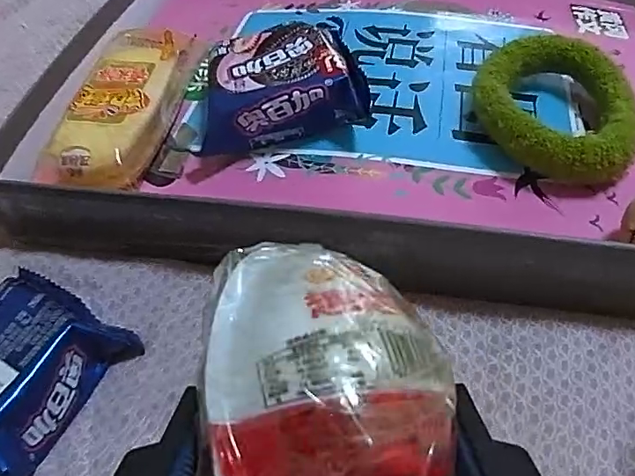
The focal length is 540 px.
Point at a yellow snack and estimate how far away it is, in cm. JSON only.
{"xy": [114, 113], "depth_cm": 19.1}
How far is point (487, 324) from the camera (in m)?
0.157
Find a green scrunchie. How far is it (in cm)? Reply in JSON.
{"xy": [563, 113], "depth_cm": 20.8}
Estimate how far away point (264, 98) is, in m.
0.191
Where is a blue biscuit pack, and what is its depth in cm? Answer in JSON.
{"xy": [285, 86], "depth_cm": 19.1}
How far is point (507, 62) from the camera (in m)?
0.203
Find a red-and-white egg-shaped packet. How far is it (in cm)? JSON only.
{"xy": [325, 429], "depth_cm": 8.0}
